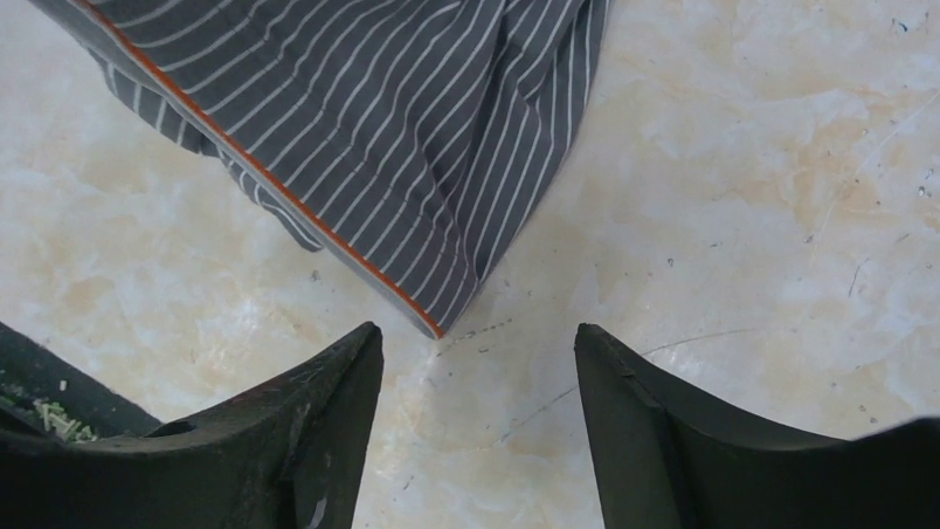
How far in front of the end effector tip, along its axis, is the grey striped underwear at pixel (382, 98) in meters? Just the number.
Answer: 0.063
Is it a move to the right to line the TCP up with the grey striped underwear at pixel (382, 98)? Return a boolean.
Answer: False
